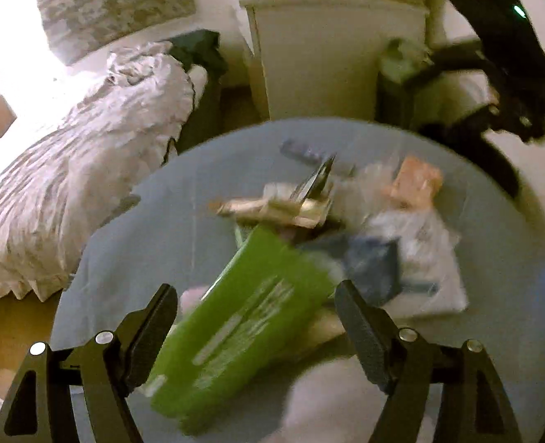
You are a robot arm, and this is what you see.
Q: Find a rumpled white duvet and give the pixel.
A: (55, 192)
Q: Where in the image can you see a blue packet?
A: (373, 265)
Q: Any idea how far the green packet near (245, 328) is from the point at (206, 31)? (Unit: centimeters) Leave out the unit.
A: 174.0
